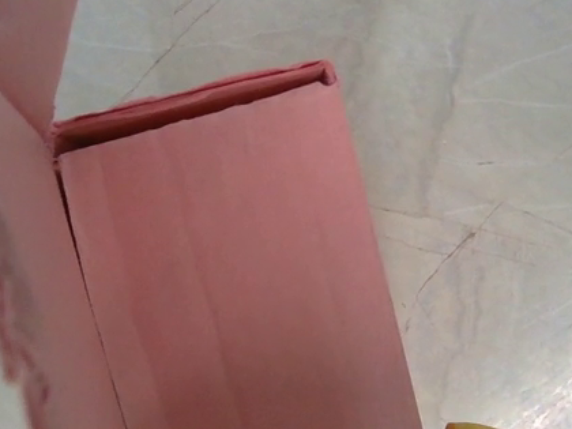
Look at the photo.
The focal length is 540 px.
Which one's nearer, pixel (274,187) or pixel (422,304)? pixel (274,187)
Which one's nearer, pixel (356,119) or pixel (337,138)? pixel (337,138)
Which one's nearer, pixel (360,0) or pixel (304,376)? pixel (304,376)
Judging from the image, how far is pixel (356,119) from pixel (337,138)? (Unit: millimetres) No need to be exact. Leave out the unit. 104
